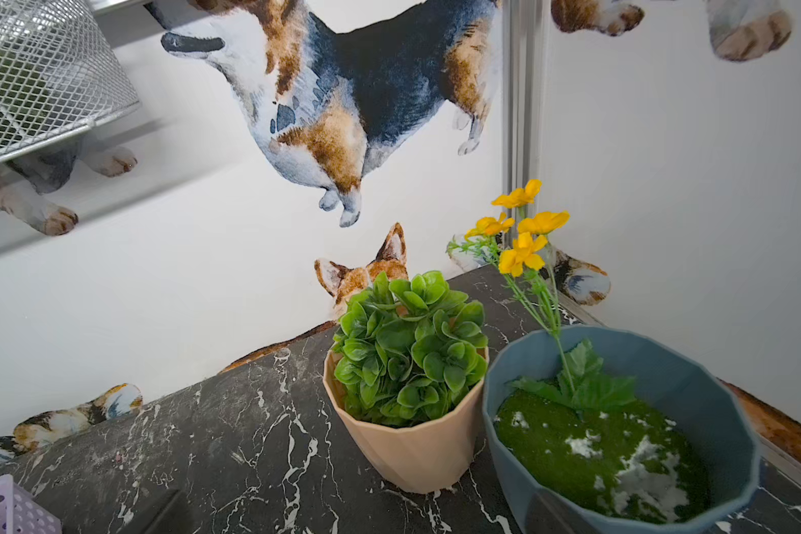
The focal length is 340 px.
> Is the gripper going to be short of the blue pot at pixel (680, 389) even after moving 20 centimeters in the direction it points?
no
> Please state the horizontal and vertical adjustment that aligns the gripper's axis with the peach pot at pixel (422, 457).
right 4.6 centimeters, then down 11.9 centimeters
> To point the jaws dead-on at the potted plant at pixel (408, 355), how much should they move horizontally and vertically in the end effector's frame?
right 3.6 centimeters, then down 5.5 centimeters
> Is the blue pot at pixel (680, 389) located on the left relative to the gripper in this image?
no
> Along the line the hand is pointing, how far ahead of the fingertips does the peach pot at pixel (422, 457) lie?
12.2 centimeters
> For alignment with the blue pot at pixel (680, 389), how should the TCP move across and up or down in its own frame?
right 21.3 centimeters, then down 5.8 centimeters
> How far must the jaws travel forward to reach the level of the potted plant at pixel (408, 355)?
15.3 centimeters
